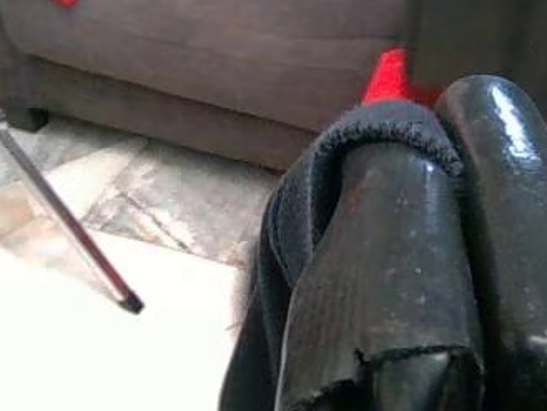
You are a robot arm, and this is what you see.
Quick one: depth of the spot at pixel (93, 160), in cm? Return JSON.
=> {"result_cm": 137.6}
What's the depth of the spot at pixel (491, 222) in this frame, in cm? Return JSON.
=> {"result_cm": 6.4}
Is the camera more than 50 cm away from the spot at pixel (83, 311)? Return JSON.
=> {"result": true}
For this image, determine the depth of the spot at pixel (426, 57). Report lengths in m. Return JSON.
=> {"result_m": 0.696}
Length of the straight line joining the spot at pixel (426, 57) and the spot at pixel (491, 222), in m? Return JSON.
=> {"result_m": 0.668}
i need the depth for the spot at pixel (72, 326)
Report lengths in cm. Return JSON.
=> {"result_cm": 105.1}
